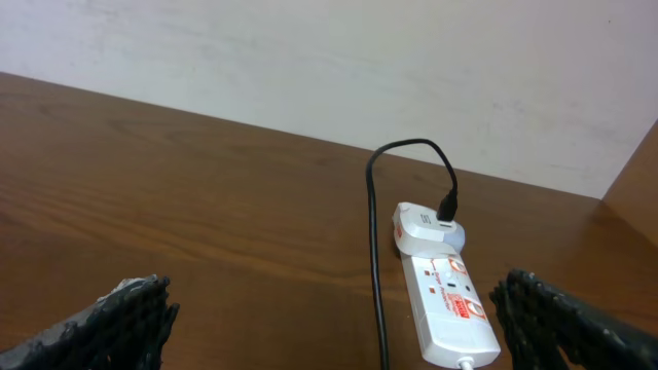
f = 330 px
The camera is separated from the spot at (617, 215) by 598 millimeters.
Ranking the spot at (460, 261) and the spot at (17, 49) by depth, the farther comes out as the spot at (17, 49).
The estimated distance from the spot at (570, 193) to the spot at (17, 49) is 1045 millimeters.
The spot at (475, 211) appears at a camera distance of 509 millimeters.
Between the spot at (570, 193) and the spot at (597, 31), the nearer to the camera turns out to be the spot at (597, 31).
The z-distance from the camera to the spot at (362, 163) is 556 millimeters.
